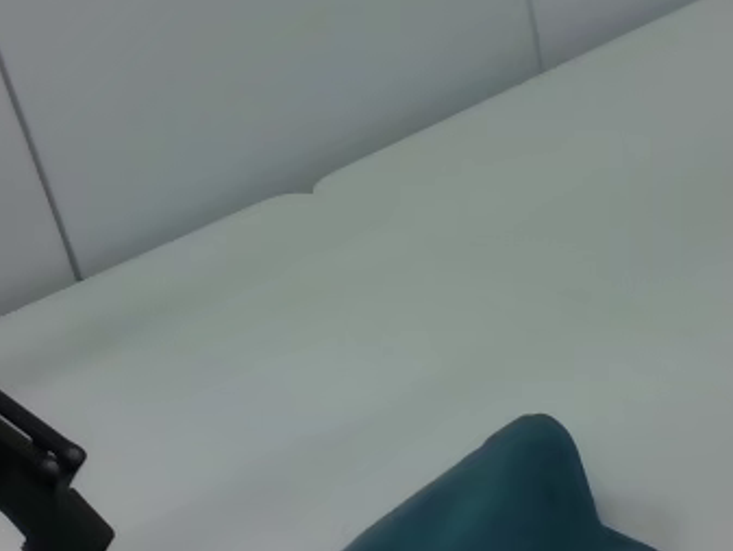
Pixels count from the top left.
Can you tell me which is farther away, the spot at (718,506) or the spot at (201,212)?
the spot at (201,212)
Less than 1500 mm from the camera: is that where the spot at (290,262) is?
yep
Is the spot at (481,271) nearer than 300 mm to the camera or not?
nope
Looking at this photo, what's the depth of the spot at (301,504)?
540 mm
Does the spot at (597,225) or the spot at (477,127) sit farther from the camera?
the spot at (477,127)
